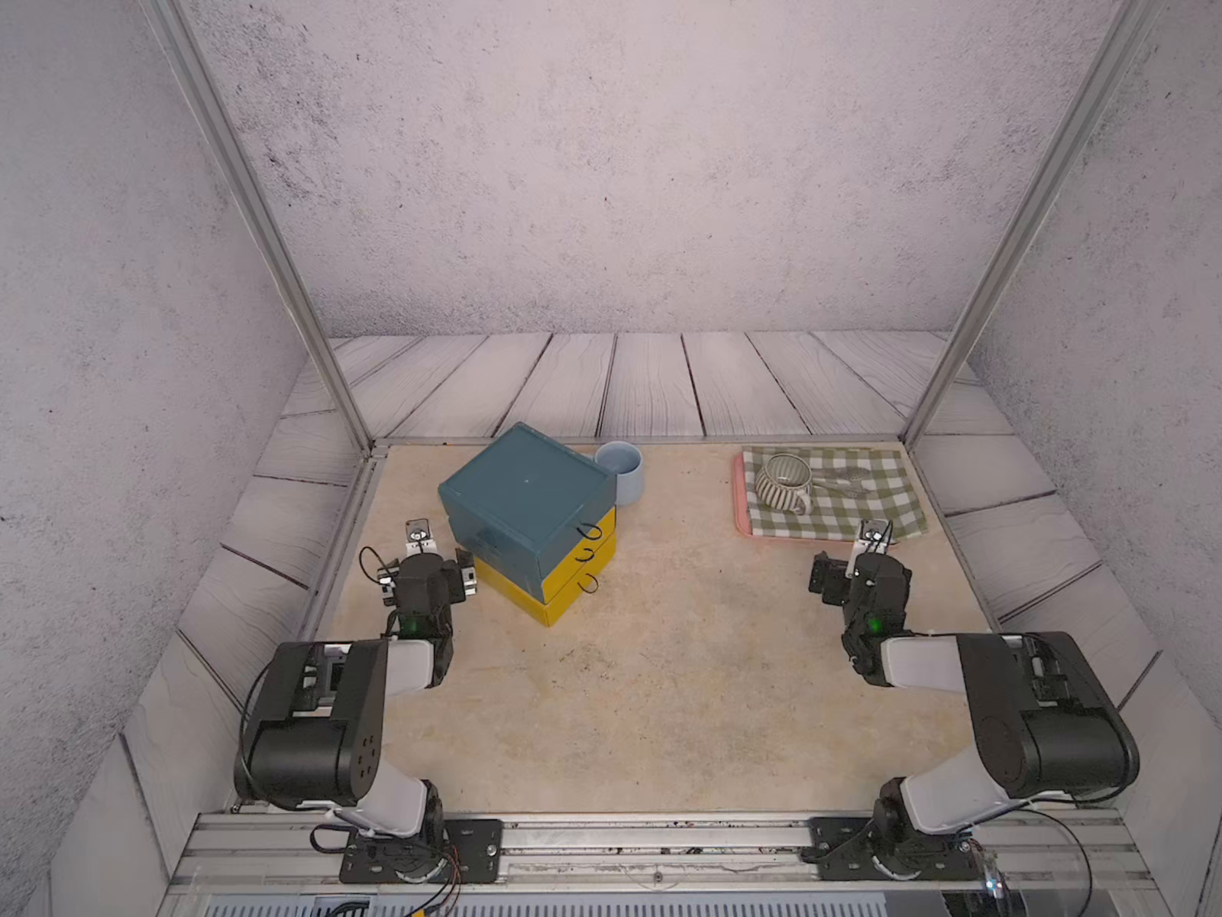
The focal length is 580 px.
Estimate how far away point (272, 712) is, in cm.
46.6
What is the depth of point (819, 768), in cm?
81.5
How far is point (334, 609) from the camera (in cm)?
97.7
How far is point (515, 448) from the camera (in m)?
0.932
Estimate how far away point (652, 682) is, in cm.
89.5
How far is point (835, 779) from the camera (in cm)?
80.7
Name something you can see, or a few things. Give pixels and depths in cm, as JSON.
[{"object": "metal spoon", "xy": [854, 482], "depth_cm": 115.3}, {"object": "striped ceramic cup", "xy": [784, 481], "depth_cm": 114.2}, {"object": "aluminium front rail", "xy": [539, 855], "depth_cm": 75.7}]
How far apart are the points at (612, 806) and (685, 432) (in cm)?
75.2
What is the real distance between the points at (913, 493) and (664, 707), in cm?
62.9
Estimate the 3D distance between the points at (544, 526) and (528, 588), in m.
0.130
